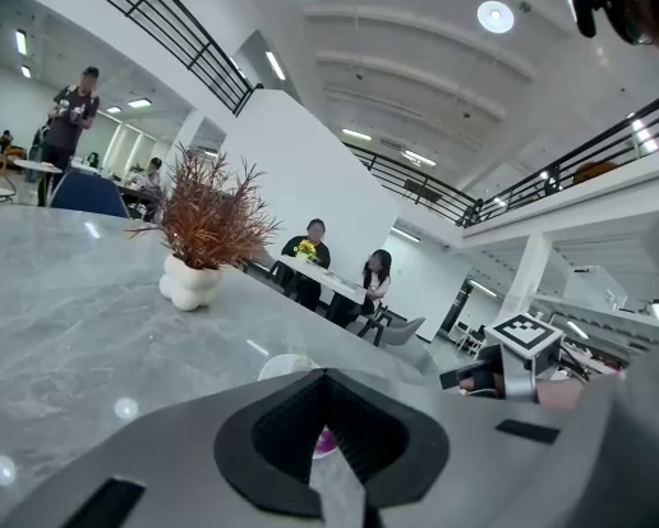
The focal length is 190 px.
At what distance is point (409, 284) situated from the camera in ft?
17.784

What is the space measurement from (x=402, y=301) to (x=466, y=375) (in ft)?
18.847

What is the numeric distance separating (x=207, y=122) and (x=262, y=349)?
5.065 m

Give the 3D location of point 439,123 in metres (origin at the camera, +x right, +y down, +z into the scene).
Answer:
(3.441, -4.398, 4.898)

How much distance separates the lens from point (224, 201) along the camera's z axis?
0.860ft

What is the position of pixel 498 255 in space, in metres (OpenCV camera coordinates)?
(3.992, -0.268, 3.777)

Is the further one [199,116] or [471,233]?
[471,233]

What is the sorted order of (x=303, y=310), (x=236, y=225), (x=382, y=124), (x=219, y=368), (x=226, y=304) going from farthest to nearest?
(x=382, y=124)
(x=303, y=310)
(x=226, y=304)
(x=236, y=225)
(x=219, y=368)

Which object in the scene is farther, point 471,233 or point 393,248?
point 393,248

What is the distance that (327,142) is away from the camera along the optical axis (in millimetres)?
3261

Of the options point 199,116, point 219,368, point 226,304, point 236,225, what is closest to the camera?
point 219,368

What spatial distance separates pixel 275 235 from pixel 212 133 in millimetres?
3494

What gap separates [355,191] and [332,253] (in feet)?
3.704

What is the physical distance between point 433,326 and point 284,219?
5.169 meters

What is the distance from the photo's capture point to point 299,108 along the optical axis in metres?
3.413

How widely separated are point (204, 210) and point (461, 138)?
7.535 m

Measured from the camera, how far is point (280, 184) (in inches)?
132.23

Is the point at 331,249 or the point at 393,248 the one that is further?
the point at 393,248

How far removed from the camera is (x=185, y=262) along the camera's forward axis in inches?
10.90

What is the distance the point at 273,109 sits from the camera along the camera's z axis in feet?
11.536

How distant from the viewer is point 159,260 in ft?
1.295

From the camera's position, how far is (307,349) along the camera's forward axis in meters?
0.377

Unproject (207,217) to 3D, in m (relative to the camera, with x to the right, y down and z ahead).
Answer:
(-0.174, -0.069, 0.246)
